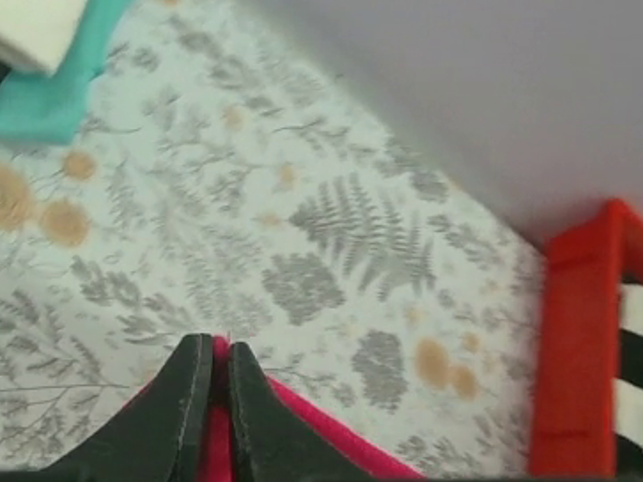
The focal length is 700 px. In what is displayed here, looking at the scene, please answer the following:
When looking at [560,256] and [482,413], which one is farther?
[560,256]

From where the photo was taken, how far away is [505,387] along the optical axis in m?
0.628

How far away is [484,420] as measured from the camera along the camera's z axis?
594 millimetres

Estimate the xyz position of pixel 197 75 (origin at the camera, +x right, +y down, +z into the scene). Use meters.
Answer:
(-0.088, -0.117, 0.488)

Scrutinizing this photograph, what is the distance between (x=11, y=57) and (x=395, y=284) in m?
0.336

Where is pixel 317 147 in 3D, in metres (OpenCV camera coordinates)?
(-0.004, -0.072, 0.552)

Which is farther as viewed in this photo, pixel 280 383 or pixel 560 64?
pixel 560 64

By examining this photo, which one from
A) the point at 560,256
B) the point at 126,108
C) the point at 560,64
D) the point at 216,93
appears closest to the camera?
the point at 126,108

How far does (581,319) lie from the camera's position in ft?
2.134

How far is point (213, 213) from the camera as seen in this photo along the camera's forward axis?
1.519 ft

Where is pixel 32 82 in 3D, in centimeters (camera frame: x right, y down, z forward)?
(-15.9, -8.8, 36.9)

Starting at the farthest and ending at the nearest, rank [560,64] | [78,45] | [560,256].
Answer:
[560,256] > [560,64] > [78,45]

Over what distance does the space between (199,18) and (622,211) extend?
433 millimetres

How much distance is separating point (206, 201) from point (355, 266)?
5.42 inches

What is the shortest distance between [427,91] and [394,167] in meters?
0.076

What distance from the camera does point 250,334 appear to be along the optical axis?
45.5 centimetres

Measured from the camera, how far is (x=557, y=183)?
0.697 meters

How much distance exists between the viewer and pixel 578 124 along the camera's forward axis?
0.634m

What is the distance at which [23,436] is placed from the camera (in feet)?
1.102

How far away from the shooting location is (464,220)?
2.163 feet

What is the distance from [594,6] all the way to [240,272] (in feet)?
1.054

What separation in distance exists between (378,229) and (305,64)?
145 millimetres

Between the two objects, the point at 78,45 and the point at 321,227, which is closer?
the point at 78,45
